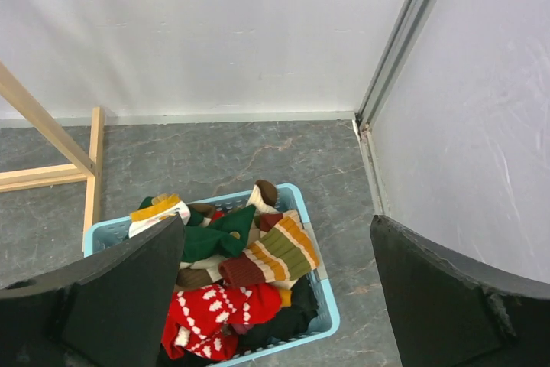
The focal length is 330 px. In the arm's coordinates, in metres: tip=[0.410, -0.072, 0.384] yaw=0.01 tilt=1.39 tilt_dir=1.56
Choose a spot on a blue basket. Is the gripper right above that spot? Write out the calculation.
Blue basket: pixel (107, 233)
Where the gripper would land: (264, 308)
Offset right in the picture ~ -0.217 m
Offset up in the picture ~ 0.101 m
Picture right, in the arm's axes = (cos(yaw), sin(yaw)) = (cos(0.01), sin(0.01)) = (1.000, 0.010)
Picture up, in the arm's axes = (-sin(yaw), cos(yaw)) = (-0.010, 1.000)
Move = offset right * picture right + offset up * picture up = -0.217 * (1.000, 0.010) + 0.101 * (-0.010, 1.000) = (-0.218, 0.099) m
New position = tip + move = (0.410, -0.072) + (-0.218, 0.099) = (0.192, 0.027) m
Length of the move = sqrt((-0.218)**2 + 0.099**2) = 0.239 m
Lined up (within 0.02 m)? 0.239 >= 0.02, so no
